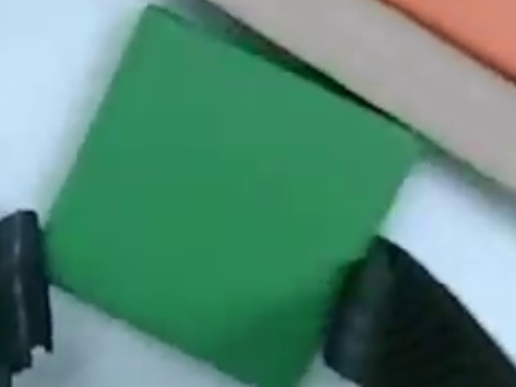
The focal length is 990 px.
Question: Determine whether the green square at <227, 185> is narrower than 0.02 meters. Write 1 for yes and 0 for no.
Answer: 0

